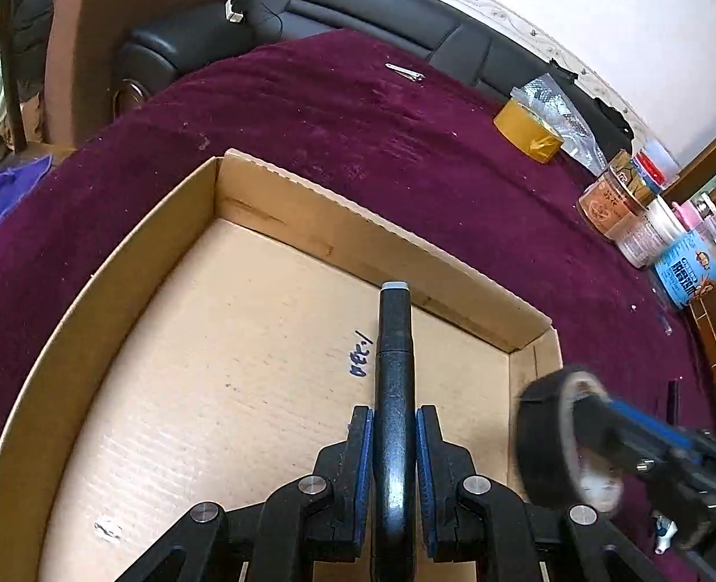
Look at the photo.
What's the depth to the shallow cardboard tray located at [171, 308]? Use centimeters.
13.7
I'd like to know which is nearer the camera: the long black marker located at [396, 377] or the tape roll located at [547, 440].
tape roll
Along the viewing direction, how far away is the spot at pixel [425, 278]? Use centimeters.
18.1
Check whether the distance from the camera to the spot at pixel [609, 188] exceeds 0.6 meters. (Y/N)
N
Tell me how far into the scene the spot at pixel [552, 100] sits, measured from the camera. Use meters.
1.047
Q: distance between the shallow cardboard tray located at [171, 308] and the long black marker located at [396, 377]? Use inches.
3.9
